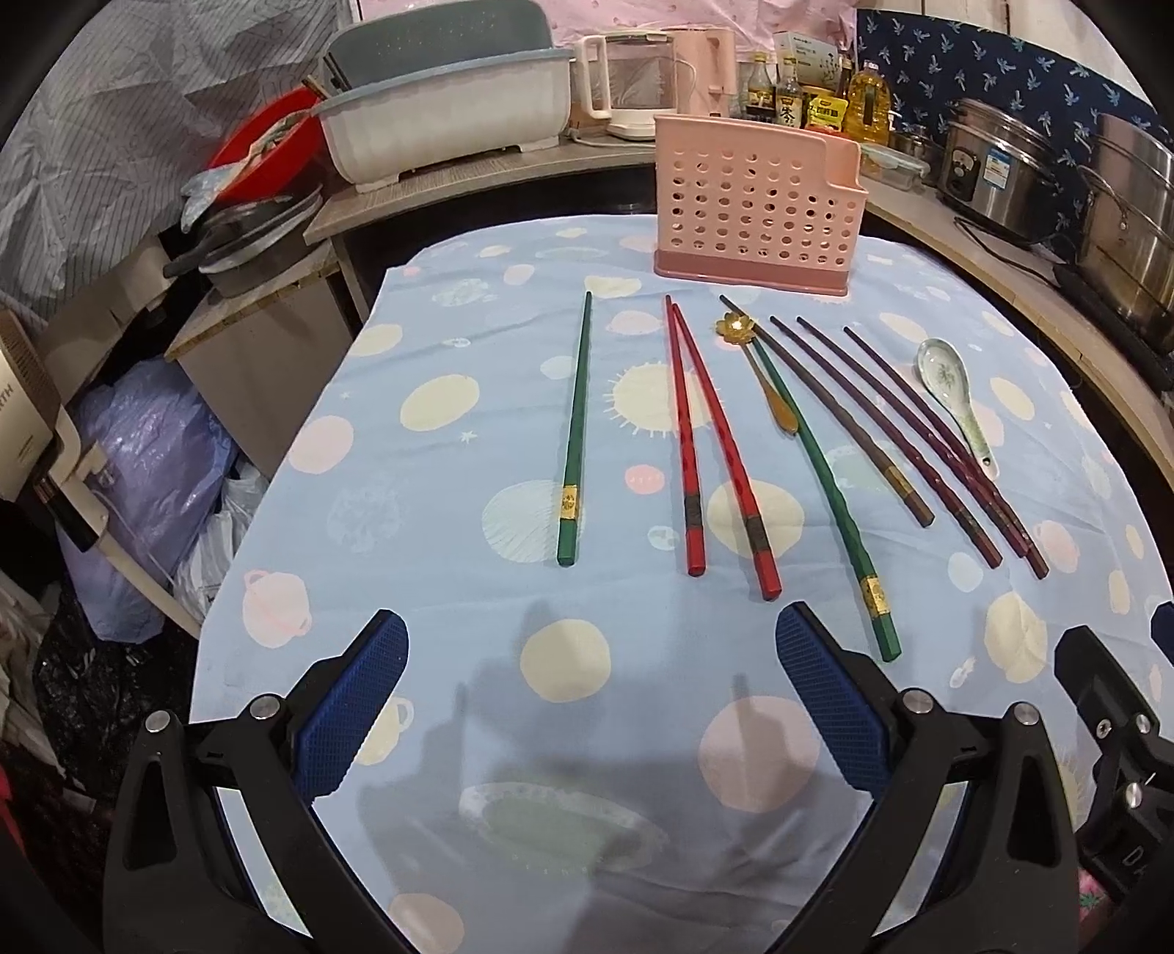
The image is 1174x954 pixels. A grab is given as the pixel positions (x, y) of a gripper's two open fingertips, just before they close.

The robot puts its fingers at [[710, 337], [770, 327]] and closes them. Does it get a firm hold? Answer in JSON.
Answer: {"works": true}

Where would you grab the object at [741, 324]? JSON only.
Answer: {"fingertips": [[716, 312], [757, 348]]}

